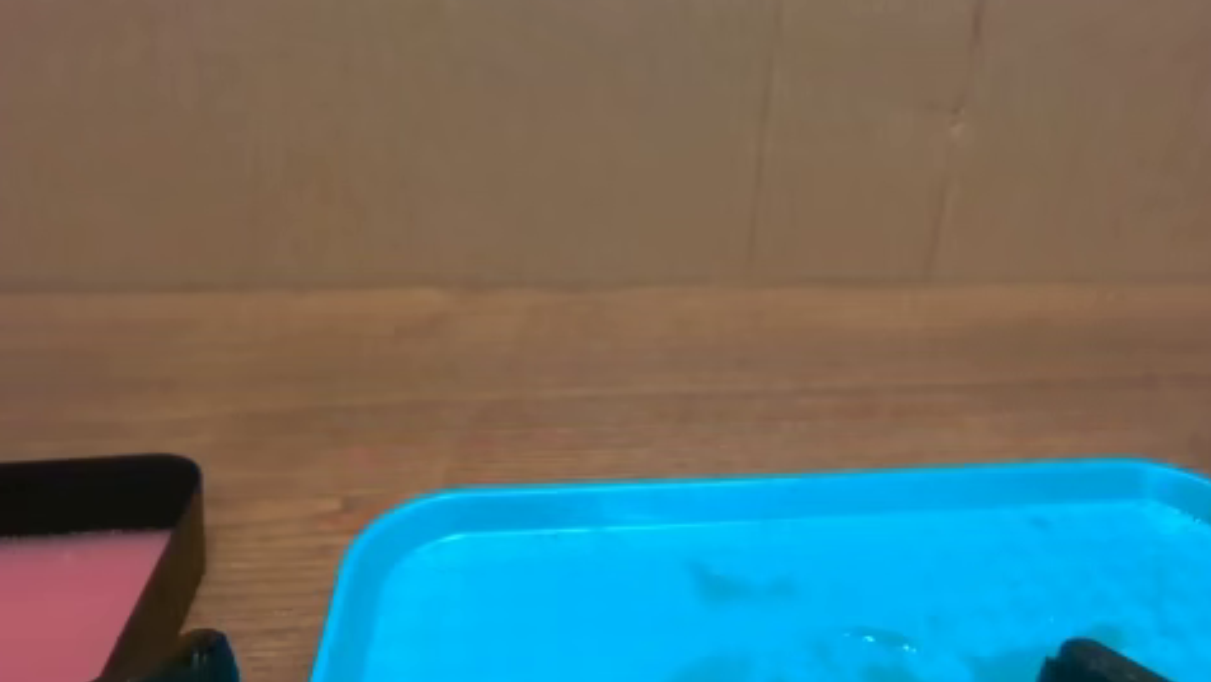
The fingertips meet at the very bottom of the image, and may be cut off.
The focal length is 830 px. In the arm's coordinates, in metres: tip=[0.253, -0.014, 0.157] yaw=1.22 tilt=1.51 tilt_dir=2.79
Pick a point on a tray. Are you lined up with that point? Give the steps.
Tray: pixel (436, 662)
Going straight down, the gripper lands: below the picture
Gap right in the picture ≈ -0.067 m
Gap up in the picture ≈ 0.147 m
Picture right, in the arm's axes = (cos(yaw), sin(yaw)) = (cos(1.22), sin(1.22)) = (0.344, 0.939)
Picture up, in the arm's axes = (-sin(yaw), cos(yaw)) = (-0.939, 0.344)
Move = gap right × picture right + gap up × picture up = -0.067 × (0.344, 0.939) + 0.147 × (-0.939, 0.344) = (-0.161, -0.012) m
Goal = tip + move = (0.253, -0.014) + (-0.161, -0.012) = (0.092, -0.026) m
Distance to move = √((-0.161)² + (-0.012)²) = 0.161 m
Lined up (within 0.02 m)? 0.161 ≥ 0.02, so no
